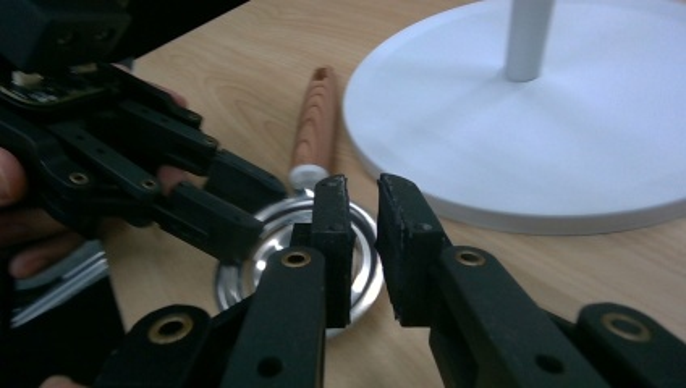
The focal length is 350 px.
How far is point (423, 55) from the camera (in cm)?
23.8
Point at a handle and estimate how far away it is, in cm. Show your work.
Pixel: (316, 134)
Edge pixels: (298, 126), (334, 131)
Size in the image = sqrt((334 - 298)**2 + (131 - 126)**2) = 36 px
Actual size ~ 2.1 cm
Depth = focal length * actual size / size in the image = 350 * 2.1 / 36 = 20.4 cm
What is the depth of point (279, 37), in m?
0.345
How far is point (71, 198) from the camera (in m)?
0.126
